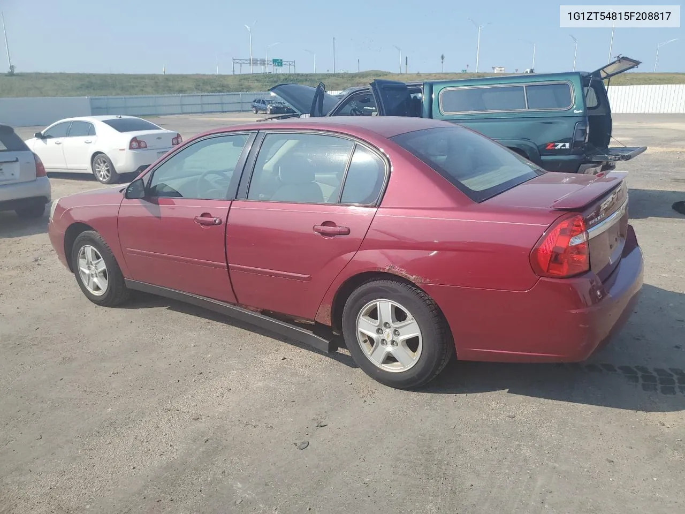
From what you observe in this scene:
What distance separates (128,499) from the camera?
108 inches

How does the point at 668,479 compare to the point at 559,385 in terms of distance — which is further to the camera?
the point at 559,385

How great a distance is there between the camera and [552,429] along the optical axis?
3.12 m

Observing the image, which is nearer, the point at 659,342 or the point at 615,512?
the point at 615,512

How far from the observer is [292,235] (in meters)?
3.77

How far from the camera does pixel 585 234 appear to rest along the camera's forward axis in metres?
3.02

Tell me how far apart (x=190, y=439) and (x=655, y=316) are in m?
3.59

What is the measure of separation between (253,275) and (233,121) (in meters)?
32.9

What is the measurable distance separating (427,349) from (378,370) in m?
0.41

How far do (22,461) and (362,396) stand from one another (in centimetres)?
190

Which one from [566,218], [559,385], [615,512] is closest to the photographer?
[615,512]

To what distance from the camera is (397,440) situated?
310cm

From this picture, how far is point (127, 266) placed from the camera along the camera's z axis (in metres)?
4.95

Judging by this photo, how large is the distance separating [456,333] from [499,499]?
958mm

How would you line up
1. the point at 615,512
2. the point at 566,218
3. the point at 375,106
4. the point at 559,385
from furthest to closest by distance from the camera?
the point at 375,106, the point at 559,385, the point at 566,218, the point at 615,512

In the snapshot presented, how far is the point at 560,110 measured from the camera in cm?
838

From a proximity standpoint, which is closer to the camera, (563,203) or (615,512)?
(615,512)

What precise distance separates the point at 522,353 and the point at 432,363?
0.52 m

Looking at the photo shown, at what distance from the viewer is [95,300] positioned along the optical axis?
5.30 meters

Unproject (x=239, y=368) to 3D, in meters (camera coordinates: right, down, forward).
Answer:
(-0.72, 0.77, 4.03)

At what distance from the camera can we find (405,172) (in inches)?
136

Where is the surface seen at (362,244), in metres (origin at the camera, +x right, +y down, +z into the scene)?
(0.12, -0.08, 3.47)

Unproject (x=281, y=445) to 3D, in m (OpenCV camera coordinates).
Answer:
(-0.33, 1.01, 3.12)
